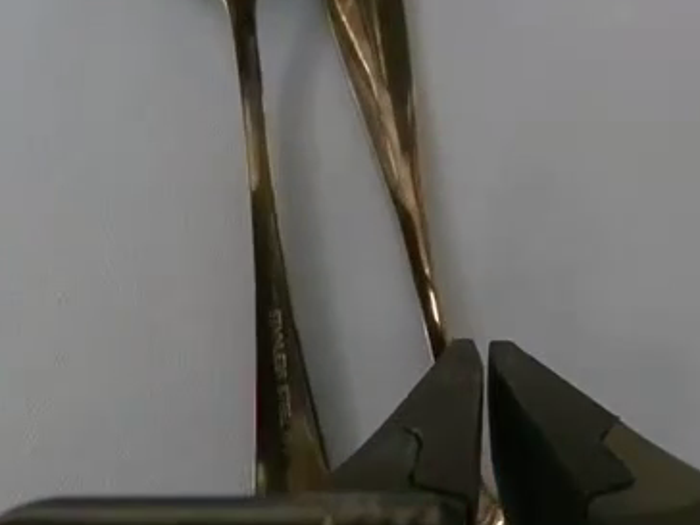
Along the viewing direction, how far away is the spot at pixel (208, 24)?
=> 127 mm
How far into the scene is the all-metal spoon at (387, 120), counting from the camera?
=> 125 mm
how far away is the spot at pixel (454, 356) from the all-metal spoon at (387, 120)
=> 52 mm
